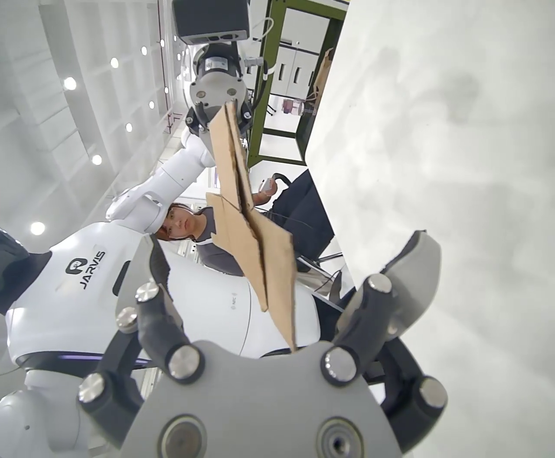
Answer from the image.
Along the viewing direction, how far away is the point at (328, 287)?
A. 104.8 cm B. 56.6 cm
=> A
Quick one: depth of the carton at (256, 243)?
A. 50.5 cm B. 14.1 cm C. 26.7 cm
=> B
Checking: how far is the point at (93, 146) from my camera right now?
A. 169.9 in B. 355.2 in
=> A
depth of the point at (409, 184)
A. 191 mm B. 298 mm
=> B
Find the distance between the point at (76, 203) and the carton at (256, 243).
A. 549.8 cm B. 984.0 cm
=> A
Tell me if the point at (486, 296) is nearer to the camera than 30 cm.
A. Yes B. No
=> A
